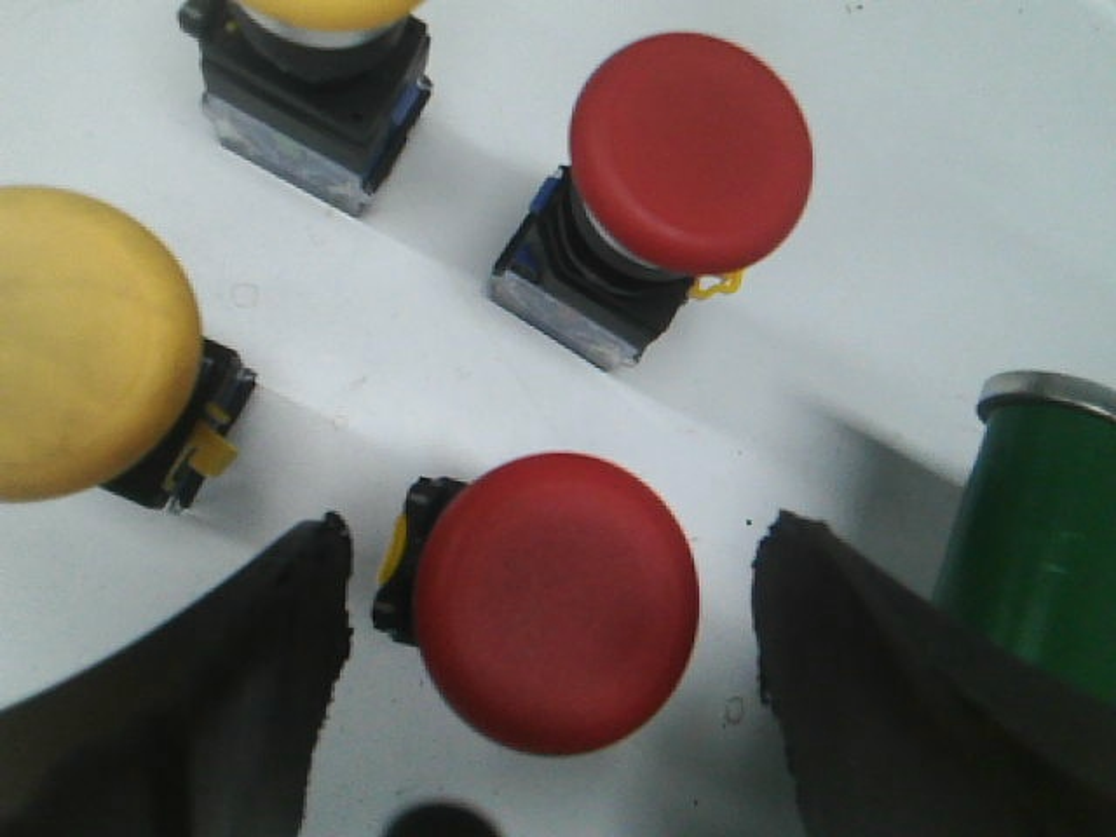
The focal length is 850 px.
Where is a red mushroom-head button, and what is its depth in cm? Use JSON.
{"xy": [555, 598], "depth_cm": 11.1}
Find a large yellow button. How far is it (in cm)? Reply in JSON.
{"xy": [81, 340], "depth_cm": 10.2}
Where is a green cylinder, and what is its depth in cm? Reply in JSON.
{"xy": [1038, 506], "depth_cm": 14.2}
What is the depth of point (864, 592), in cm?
9.6
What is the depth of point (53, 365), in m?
0.10
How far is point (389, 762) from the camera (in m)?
0.17
